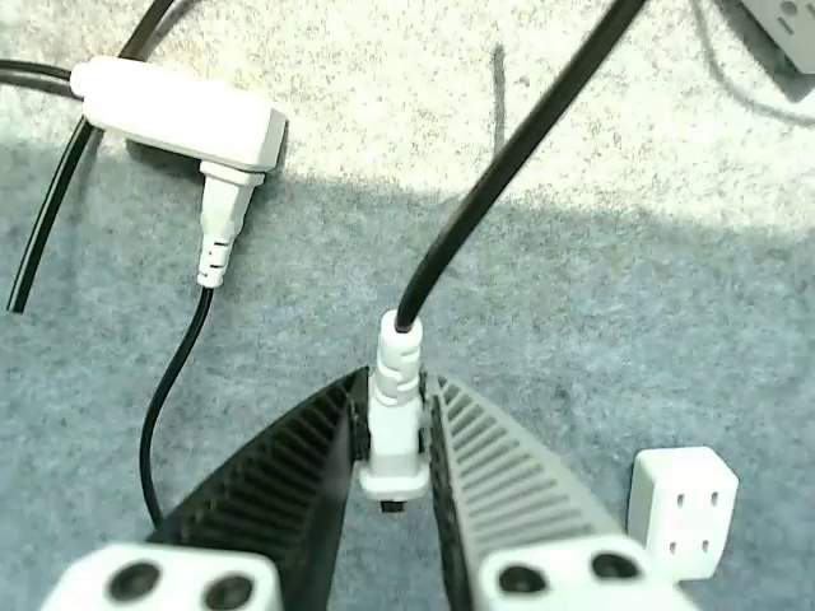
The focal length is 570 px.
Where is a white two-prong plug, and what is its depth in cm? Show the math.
Pixel: (391, 447)
Edges: (368, 406), (423, 406)
Size in pixels = 423 - 368 = 55 px
Actual size ~ 1.2 cm
Depth = focal length * actual size / size in pixels = 570 * 1.2 / 55 = 12.4 cm
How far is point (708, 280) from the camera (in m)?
0.202
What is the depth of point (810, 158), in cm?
19.5
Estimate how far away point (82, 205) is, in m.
0.181
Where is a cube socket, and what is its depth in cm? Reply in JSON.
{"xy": [685, 500], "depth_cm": 19.9}
